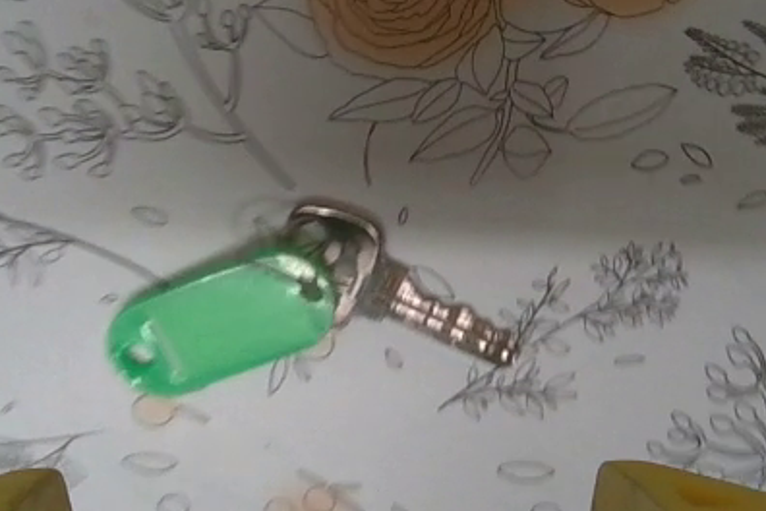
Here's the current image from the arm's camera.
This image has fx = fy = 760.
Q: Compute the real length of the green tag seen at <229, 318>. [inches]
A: roughly 1.9 inches
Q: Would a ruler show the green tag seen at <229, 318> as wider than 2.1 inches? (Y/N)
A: N
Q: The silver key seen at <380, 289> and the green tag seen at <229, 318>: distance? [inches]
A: roughly 1.2 inches
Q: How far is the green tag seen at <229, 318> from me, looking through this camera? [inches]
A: roughly 5.8 inches
